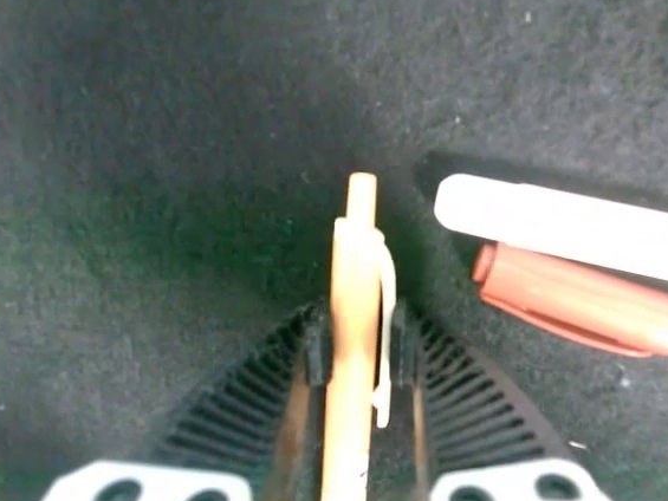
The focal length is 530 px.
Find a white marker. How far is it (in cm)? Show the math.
Location: (598, 228)
Endpoints: (590, 262), (602, 198)
Size in the image = √((602 − 590)² + (262 − 198)²) = 65 px
Physical size ≈ 1.4 cm
Depth = focal length × physical size / size in the image = 530 × 1.4 / 65 = 11.4 cm
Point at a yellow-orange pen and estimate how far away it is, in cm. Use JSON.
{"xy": [352, 300], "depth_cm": 12.1}
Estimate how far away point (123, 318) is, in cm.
14.1
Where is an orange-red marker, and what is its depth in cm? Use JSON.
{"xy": [581, 303], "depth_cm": 11.1}
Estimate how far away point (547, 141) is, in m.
0.111
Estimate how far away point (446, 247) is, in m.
0.121
